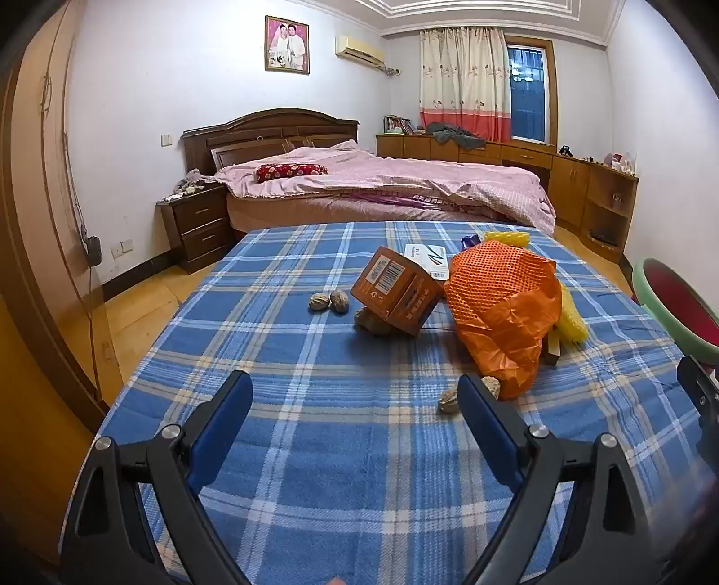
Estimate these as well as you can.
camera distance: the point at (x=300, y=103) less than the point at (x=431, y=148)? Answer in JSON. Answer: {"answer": true}
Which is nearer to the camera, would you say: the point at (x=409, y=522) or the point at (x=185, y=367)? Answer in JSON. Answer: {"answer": "point at (x=409, y=522)"}
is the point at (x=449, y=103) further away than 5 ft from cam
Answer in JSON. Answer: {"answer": true}
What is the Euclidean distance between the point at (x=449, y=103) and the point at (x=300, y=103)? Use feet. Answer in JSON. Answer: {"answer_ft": 6.4}
